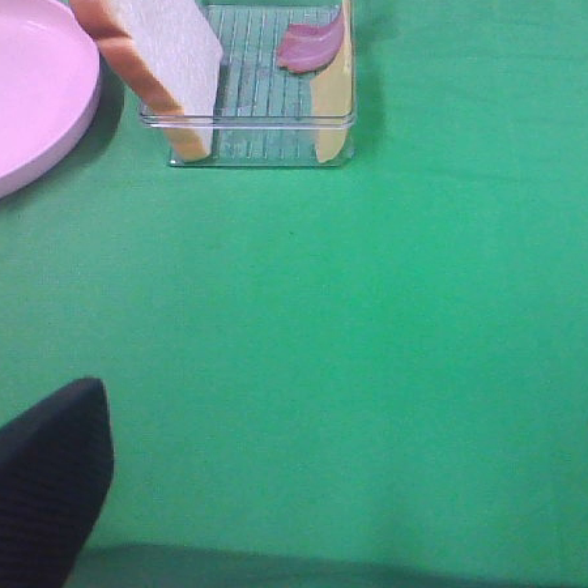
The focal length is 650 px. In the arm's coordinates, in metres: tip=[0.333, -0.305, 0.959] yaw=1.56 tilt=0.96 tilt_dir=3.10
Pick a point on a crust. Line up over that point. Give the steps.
Crust: at (166, 105)
Where the gripper would land: (314, 586)
Error right in the image ≈ -0.095 m
Error up in the image ≈ 0.248 m
Image right, in the arm's axes = (cos(yaw), sin(yaw)) = (cos(1.56), sin(1.56)) = (0.011, 1.000)
Image up, in the arm's axes = (-sin(yaw), cos(yaw)) = (-1.000, 0.011)
Move = error right · image right + error up · image up = -0.095 · (0.011, 1.000) + 0.248 · (-1.000, 0.011) = (-0.249, -0.092) m
New position = tip + move = (0.333, -0.305) + (-0.249, -0.092) = (0.084, -0.397) m
Length of the move = √((-0.249)² + (-0.092)²) = 0.265 m
Lined up before moving (within 0.02 m)? 0.265 ≥ 0.02, so no
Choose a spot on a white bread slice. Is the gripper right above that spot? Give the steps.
White bread slice: at (137, 9)
Where the gripper would land: (314, 586)
Error right in the image ≈ -0.108 m
Error up in the image ≈ 0.274 m
Image right, in the arm's axes = (cos(yaw), sin(yaw)) = (cos(1.56), sin(1.56)) = (0.011, 1.000)
Image up, in the arm's axes = (-sin(yaw), cos(yaw)) = (-1.000, 0.011)
Move = error right · image right + error up · image up = -0.108 · (0.011, 1.000) + 0.274 · (-1.000, 0.011) = (-0.275, -0.105) m
New position = tip + move = (0.333, -0.305) + (-0.275, -0.105) = (0.058, -0.410) m
Length of the move = √((-0.275)² + (-0.105)²) = 0.294 m
Lined up (within 0.02 m)? 0.294 ≥ 0.02, so no
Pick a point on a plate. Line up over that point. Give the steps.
Plate: at (16, 62)
Where the gripper would land: (314, 586)
Error right in the image ≈ -0.212 m
Error up in the image ≈ 0.321 m
Image right, in the arm's axes = (cos(yaw), sin(yaw)) = (cos(1.56), sin(1.56)) = (0.011, 1.000)
Image up, in the arm's axes = (-sin(yaw), cos(yaw)) = (-1.000, 0.011)
Move = error right · image right + error up · image up = -0.212 · (0.011, 1.000) + 0.321 · (-1.000, 0.011) = (-0.323, -0.208) m
New position = tip + move = (0.333, -0.305) + (-0.323, -0.208) = (0.010, -0.513) m
Length of the move = √((-0.323)² + (-0.208)²) = 0.384 m
Lined up before moving (within 0.02 m)? 0.384 ≥ 0.02, so no
